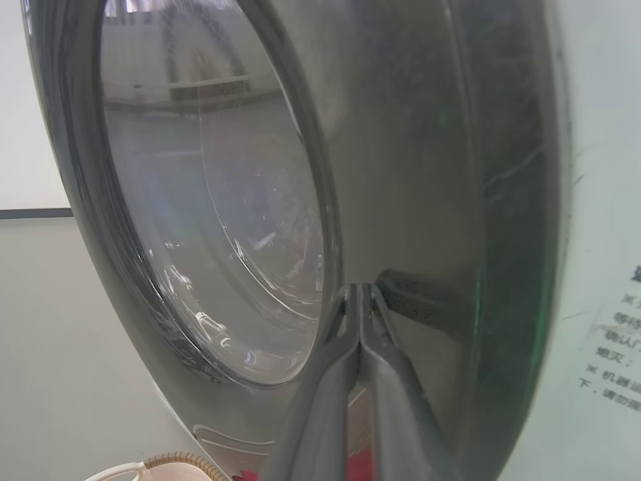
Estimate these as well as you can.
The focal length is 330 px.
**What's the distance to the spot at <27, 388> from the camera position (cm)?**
60.1

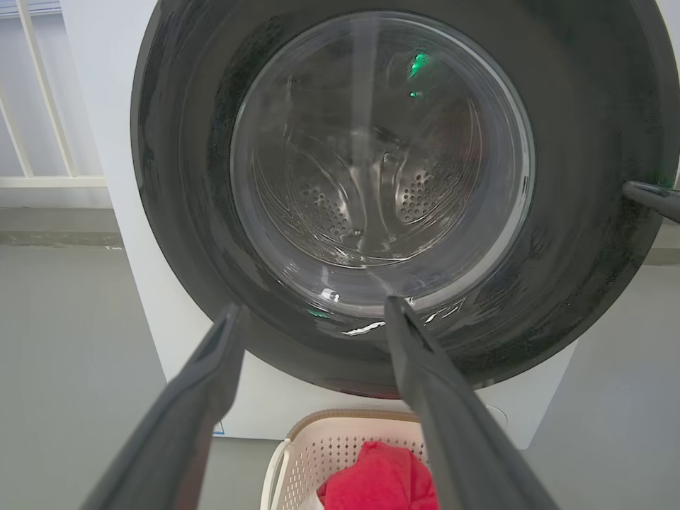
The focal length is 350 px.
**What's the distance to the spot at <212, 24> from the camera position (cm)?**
26.0

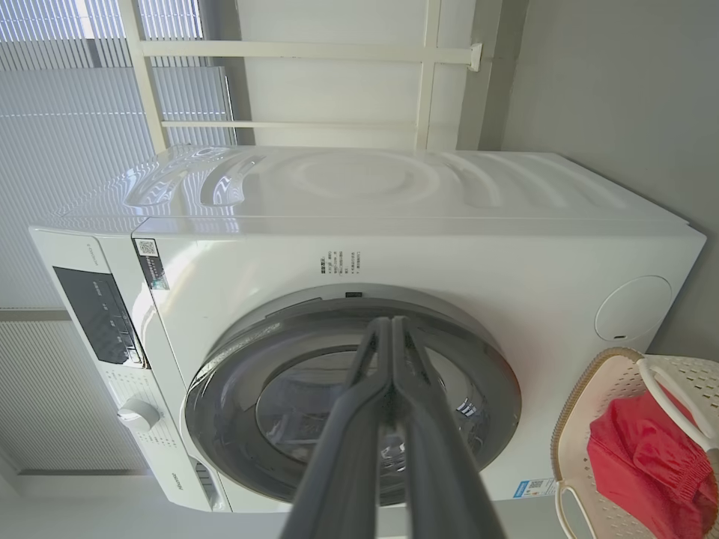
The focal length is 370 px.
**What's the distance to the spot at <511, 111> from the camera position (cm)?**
88.2

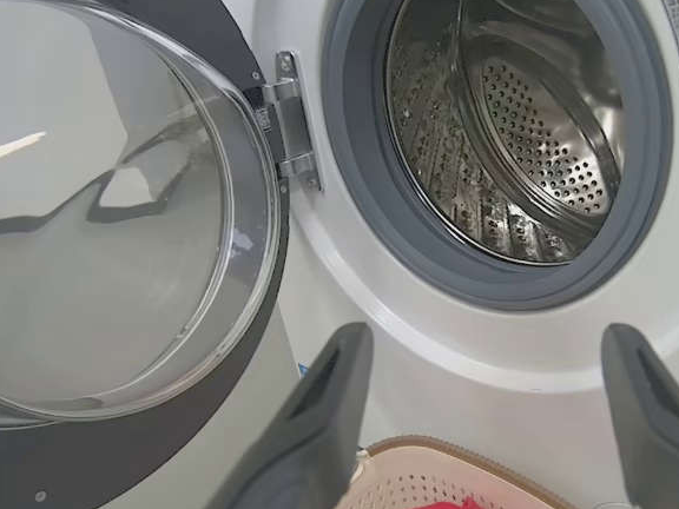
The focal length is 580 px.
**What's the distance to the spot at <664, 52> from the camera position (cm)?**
31.1

